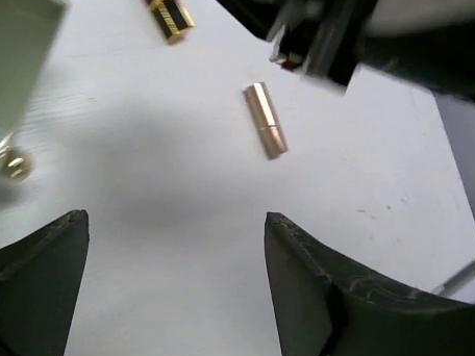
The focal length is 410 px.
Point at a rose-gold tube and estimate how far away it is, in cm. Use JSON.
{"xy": [265, 120], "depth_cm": 43.7}
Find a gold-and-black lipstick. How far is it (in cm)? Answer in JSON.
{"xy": [163, 0], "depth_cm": 38.9}
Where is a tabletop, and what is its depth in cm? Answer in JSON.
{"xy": [167, 192], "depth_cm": 38.5}
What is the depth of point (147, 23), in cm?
40.3
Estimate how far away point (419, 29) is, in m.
0.12
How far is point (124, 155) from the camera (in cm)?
37.0
